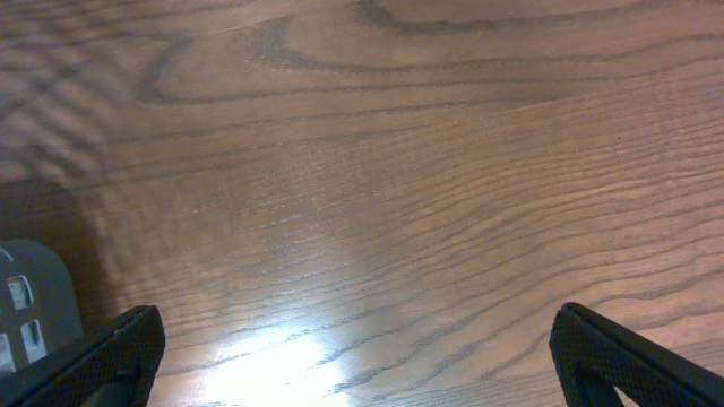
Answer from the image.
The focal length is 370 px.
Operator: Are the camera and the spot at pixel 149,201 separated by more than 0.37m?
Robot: No
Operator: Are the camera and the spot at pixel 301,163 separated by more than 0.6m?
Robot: No
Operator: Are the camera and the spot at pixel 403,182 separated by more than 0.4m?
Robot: No
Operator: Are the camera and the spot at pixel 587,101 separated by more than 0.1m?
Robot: Yes
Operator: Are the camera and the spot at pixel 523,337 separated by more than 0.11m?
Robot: Yes
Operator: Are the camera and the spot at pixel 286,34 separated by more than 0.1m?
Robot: Yes
